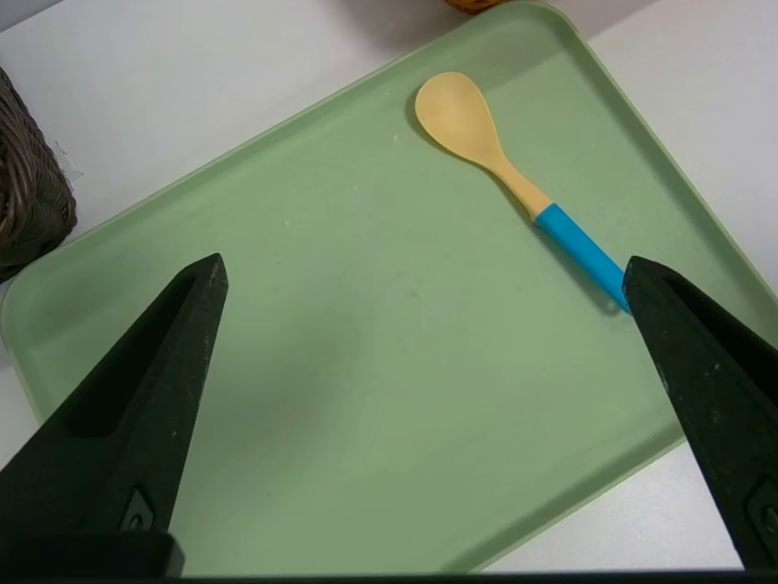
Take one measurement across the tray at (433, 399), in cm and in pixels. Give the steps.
Real span ≈ 27.1 cm
Edges: (275, 126), (513, 544)
Span in pixels = √((513 − 275)² + (544 − 126)²) = 481 px
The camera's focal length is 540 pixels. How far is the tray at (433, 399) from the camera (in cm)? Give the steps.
Distance = focal length × real span / span in pixels = 540 × 27.1 / 481 = 30.4 cm
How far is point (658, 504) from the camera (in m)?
0.282
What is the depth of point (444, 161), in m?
0.323
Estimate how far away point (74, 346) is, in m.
0.310
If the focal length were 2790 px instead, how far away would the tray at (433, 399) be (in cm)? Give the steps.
Distance = focal length × real span / span in pixels = 2790 × 27.1 / 481 = 157.2 cm
